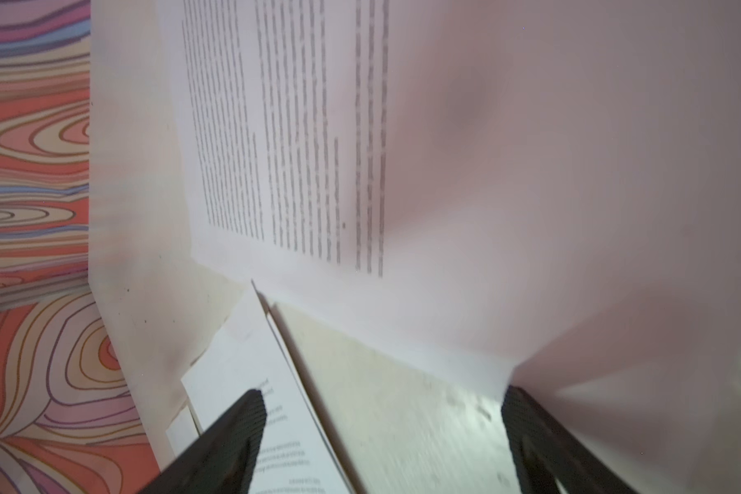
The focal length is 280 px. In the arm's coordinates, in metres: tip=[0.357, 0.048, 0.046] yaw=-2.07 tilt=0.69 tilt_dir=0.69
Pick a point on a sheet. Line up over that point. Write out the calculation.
Sheet: at (243, 362)
Going straight down, the gripper lands at: (425, 356)
Error right in the image ≈ -0.163 m
Error up in the image ≈ -0.067 m
Image right, in the arm's axes = (cos(yaw), sin(yaw)) = (cos(-2.07), sin(-2.07)) = (-0.479, -0.878)
Image up, in the arm's axes = (-sin(yaw), cos(yaw)) = (0.878, -0.479)
Move = error right × image right + error up × image up = -0.163 × (-0.479, -0.878) + (-0.067) × (0.878, -0.479) = (0.019, 0.175) m
Target = tip + move = (0.357, 0.048) + (0.019, 0.175) = (0.376, 0.223) m
Distance to move = √(0.019² + 0.175²) = 0.176 m
Lined up already (within 0.02 m)? 0.176 ≥ 0.02, so no
